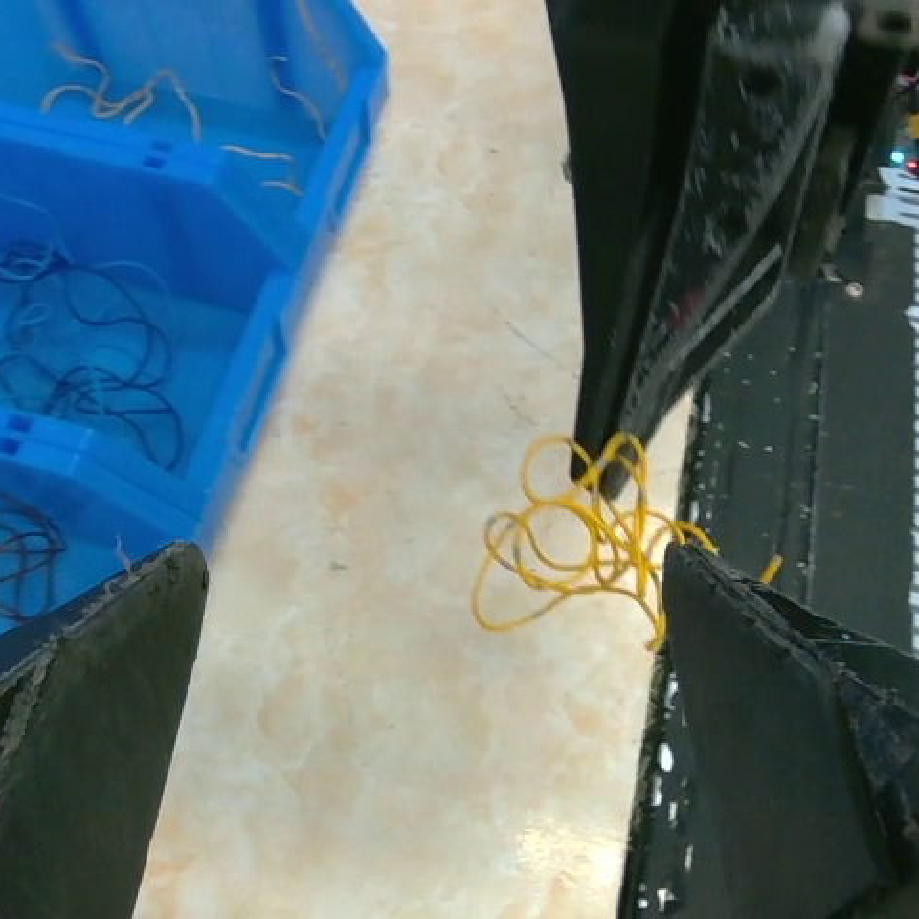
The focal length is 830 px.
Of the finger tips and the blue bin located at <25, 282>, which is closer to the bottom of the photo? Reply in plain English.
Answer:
The finger tips are nearer the bottom of the photo than the blue bin located at <25, 282>.
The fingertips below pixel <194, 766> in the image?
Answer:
No.
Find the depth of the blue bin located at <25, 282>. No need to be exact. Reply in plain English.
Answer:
It's about 478 mm away.
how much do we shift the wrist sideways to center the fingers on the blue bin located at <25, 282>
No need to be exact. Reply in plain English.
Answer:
I'd say 236 mm left.
